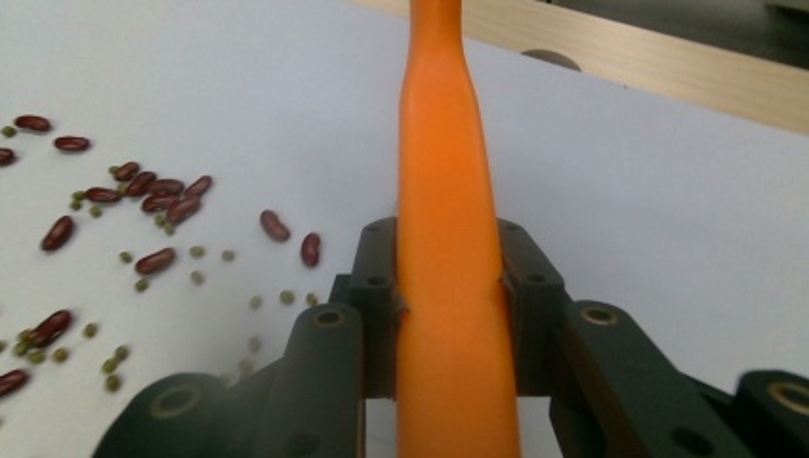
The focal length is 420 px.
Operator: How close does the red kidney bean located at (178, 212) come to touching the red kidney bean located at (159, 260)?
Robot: about 1.5 centimeters
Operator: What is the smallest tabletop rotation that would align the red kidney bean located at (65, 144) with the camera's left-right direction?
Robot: about 2°
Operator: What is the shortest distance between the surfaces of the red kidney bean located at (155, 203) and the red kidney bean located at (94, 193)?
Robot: about 1.3 centimeters
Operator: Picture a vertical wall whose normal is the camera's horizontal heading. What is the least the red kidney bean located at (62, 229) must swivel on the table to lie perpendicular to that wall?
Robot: about 10°
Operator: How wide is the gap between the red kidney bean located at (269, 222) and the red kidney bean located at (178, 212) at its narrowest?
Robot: about 3.1 centimeters
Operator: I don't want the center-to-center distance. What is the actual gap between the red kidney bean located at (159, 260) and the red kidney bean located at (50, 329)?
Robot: about 2.6 centimeters
